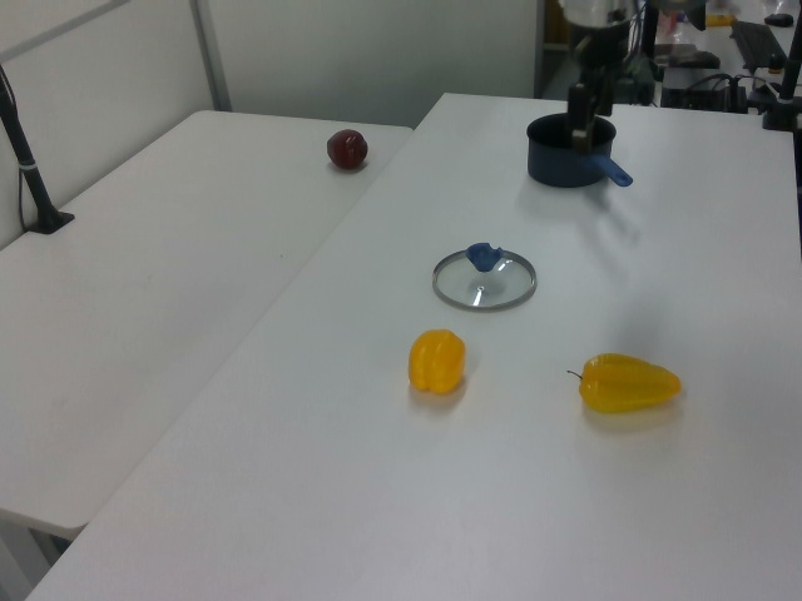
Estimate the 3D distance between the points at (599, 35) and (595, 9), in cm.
3.8
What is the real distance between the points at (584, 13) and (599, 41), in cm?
4.2
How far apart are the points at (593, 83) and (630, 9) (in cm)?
9.7
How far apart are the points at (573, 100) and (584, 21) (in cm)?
9.5
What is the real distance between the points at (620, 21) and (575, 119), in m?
0.136
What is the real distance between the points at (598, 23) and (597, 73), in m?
0.074
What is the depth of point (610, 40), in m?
0.926
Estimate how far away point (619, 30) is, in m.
0.927
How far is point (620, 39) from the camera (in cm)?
93.1
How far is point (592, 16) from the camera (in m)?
0.901
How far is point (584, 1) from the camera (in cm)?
89.4
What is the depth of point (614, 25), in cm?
90.6
